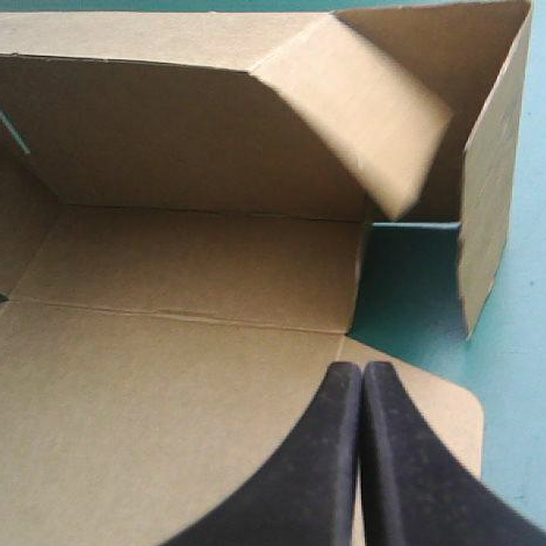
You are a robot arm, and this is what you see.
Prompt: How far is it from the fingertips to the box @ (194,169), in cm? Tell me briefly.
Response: From the fingertips, the distance to the box @ (194,169) comes to 33.1 centimeters.

